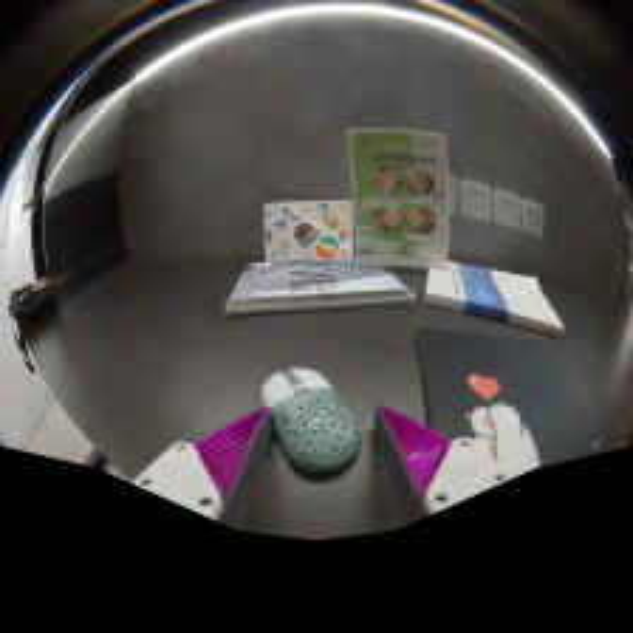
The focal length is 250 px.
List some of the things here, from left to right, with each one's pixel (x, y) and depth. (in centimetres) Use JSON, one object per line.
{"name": "white illustrated card", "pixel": [295, 230], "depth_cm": 56.5}
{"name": "stacked book", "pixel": [309, 284], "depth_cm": 43.9}
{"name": "green computer mouse", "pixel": [315, 428], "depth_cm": 14.5}
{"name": "stacked book", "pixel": [462, 286], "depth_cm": 39.7}
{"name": "white wall socket", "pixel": [476, 199], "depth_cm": 46.5}
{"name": "white wall socket", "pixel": [507, 207], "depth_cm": 44.3}

